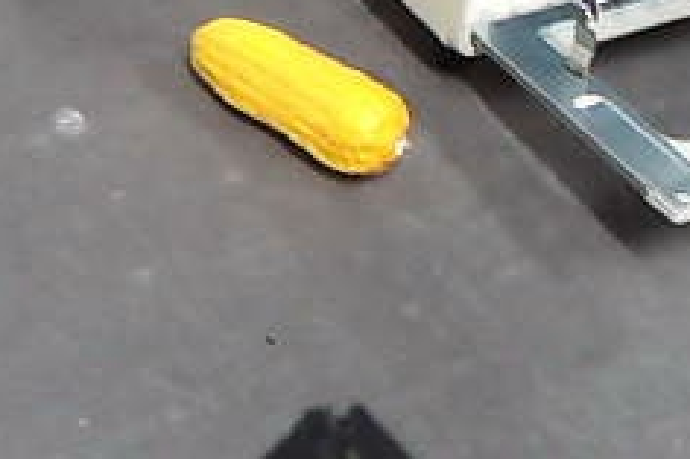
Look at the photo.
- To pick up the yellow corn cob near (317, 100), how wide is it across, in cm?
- Around 4.2 centimeters.
